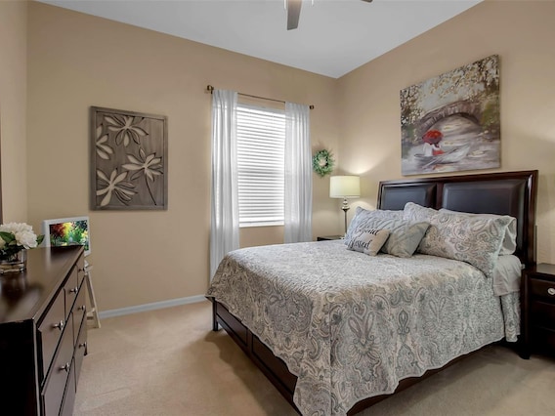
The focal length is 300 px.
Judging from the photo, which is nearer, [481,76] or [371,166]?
[481,76]

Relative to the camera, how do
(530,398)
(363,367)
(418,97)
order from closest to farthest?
(363,367) → (530,398) → (418,97)

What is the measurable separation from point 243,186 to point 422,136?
7.24 ft

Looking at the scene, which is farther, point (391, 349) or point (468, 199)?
point (468, 199)

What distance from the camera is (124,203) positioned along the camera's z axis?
3167 millimetres

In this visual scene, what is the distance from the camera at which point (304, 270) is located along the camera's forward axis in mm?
1935

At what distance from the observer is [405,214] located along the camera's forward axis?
290 centimetres

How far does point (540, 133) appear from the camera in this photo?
2466 mm

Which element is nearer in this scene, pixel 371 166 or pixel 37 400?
pixel 37 400

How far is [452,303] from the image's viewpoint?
1.84 metres

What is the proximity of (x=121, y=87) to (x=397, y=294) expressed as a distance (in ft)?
10.7

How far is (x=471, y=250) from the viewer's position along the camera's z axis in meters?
2.16

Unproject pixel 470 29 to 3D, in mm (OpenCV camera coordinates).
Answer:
(1904, -1757, 2906)

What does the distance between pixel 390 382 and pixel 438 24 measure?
11.5 ft

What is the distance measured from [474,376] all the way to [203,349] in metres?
1.99

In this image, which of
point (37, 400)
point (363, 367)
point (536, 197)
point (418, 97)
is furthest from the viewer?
point (418, 97)

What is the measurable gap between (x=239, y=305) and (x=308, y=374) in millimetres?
962

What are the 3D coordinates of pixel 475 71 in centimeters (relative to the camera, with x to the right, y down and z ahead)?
(192, -132, 286)

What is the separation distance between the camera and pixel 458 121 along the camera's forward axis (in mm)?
2990

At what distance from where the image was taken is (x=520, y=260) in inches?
94.4

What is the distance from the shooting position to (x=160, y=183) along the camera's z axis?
3331 mm

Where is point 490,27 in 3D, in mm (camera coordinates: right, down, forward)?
(1992, -1681, 2746)

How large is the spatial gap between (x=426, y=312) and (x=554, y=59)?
93.6 inches
